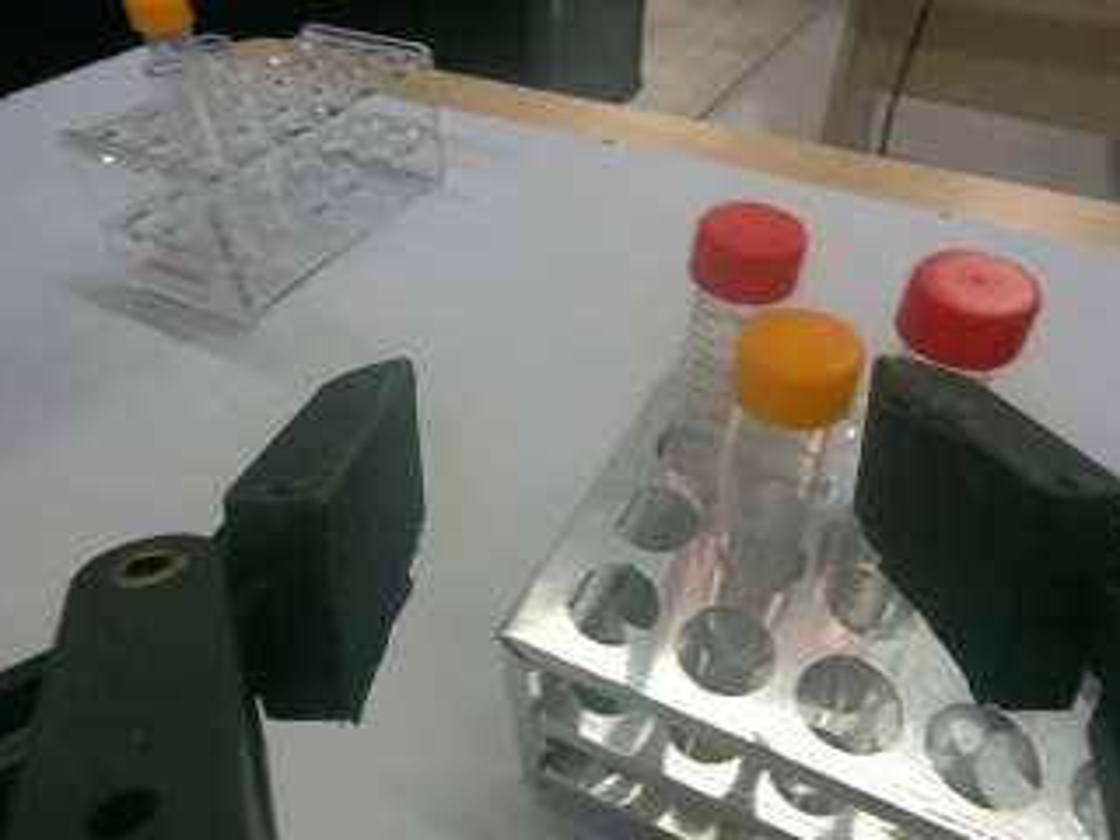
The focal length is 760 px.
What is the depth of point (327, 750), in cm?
20.3
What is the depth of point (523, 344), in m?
0.329
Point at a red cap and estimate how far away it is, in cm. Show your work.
Location: (971, 302)
Endpoints: (907, 287), (1028, 331)
Apparent size = √((1028 − 907)² + (331 − 287)²) = 129 px
Actual size ≈ 2.0 cm
Distance = focal length × actual size ÷ apparent size = 760 × 2.0 ÷ 129 = 11.8 cm
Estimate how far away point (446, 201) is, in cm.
41.8
